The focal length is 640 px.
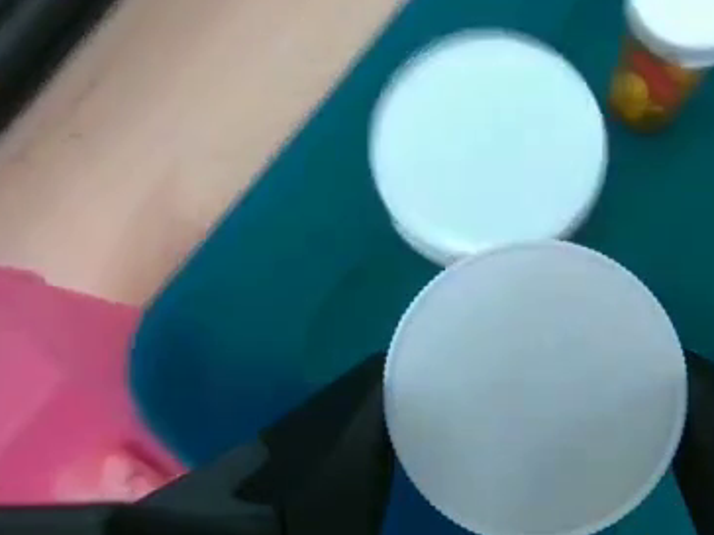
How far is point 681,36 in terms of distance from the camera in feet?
0.39

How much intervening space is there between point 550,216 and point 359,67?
49 mm

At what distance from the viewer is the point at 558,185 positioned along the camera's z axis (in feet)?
0.39

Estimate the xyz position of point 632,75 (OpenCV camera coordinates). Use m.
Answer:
(0.067, -0.047, 0.147)

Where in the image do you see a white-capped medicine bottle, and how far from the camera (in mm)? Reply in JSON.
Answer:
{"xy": [536, 351], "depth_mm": 91}

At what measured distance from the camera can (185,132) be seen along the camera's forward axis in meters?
0.21

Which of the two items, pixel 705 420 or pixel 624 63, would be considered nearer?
pixel 705 420

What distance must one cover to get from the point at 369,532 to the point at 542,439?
0.089 feet

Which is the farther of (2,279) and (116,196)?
(116,196)

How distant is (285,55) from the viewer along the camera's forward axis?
0.21 m

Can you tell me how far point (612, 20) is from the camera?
18.0cm

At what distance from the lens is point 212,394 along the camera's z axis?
141 mm

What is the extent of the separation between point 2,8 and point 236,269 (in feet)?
0.45

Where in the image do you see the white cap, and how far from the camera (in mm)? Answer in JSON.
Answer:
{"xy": [422, 479], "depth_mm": 92}

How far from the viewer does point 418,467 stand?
0.09 m

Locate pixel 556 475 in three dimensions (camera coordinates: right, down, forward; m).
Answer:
(0.028, 0.030, 0.088)

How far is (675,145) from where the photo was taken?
17.5 centimetres

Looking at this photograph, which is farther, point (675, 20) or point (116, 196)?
point (116, 196)

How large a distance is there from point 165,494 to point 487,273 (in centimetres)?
5.2
